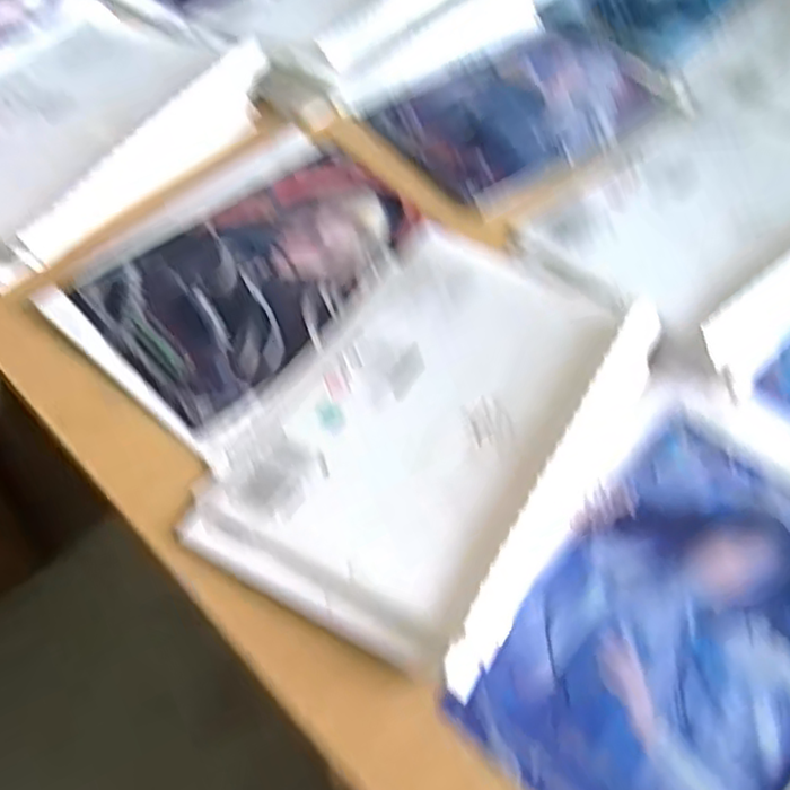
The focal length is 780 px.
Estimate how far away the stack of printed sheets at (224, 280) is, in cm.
38.8
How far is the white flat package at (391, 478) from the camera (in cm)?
33.3
